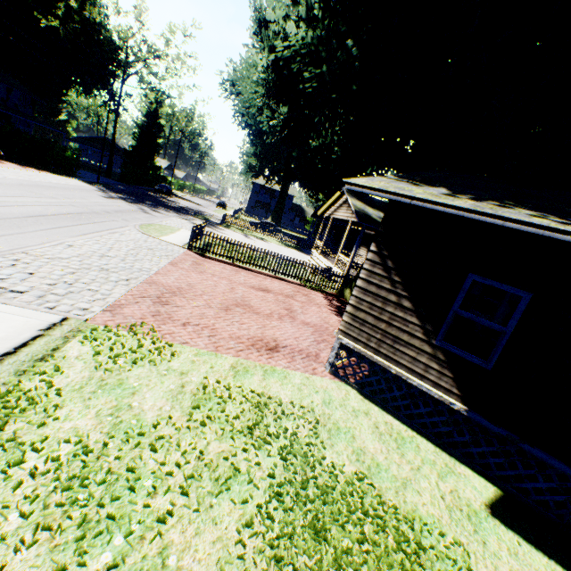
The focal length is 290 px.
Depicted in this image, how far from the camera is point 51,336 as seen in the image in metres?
5.19

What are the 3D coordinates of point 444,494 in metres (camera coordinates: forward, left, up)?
(4.79, -2.67, -3.51)

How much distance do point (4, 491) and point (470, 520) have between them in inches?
242

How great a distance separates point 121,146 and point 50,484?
8356cm

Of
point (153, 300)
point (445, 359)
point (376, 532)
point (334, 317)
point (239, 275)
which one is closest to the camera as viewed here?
point (376, 532)

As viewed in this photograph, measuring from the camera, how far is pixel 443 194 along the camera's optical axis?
18.2ft

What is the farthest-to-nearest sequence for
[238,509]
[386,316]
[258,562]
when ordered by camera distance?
[386,316]
[238,509]
[258,562]

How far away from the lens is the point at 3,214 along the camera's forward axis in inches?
437

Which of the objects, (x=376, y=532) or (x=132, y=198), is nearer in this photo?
(x=376, y=532)

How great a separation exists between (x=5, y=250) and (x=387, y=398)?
1127cm

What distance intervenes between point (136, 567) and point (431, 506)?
418cm

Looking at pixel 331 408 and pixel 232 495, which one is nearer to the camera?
pixel 232 495

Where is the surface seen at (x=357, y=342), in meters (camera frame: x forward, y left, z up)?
(7.01, -1.76, -1.39)

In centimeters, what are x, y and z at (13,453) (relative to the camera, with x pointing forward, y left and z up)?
(324, 308, -191)

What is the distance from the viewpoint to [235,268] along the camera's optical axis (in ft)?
49.7

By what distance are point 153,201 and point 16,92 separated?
33.8 m

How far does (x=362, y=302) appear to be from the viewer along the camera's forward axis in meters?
6.93

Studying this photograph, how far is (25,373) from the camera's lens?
4.32 metres

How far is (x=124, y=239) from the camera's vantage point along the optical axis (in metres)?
13.2

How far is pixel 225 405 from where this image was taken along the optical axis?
5051 millimetres

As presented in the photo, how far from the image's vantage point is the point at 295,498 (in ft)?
12.5

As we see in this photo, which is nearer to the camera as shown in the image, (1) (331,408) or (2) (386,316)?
(1) (331,408)

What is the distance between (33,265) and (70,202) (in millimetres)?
12238
